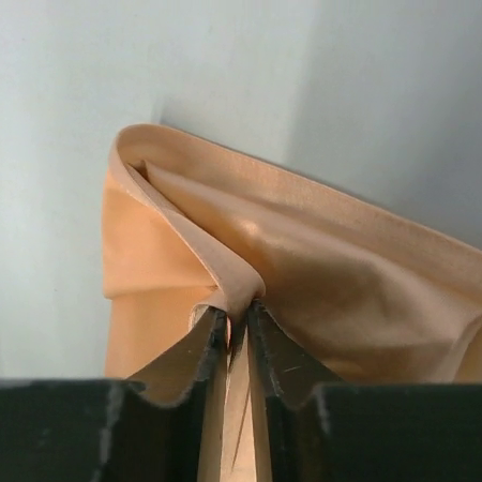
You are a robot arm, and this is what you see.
Figure out whether the peach cloth at [387, 299] lies left or right of the hand.
Right

How far does the peach cloth at [387, 299] lie from the point of view of this shot? I need it in mm.
131 millimetres

